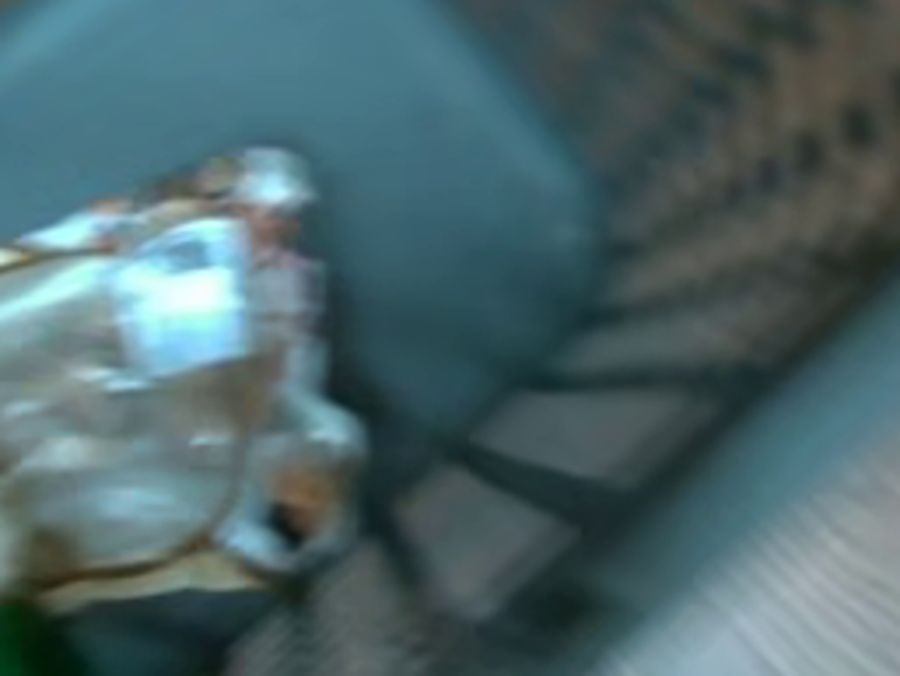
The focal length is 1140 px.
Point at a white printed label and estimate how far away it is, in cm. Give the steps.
Position in the image: (183, 309)
Endpoints: (181, 228), (192, 371)
Span in pixels = √((192 − 181)² + (371 − 228)²) = 143 px
Physical span ≈ 4.9 cm
Distance from the camera = focal length × physical span / span in pixels = 1140 × 4.9 / 143 = 39.1 cm
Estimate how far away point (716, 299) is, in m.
0.283
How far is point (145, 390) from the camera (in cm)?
38.8
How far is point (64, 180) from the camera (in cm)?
41.5
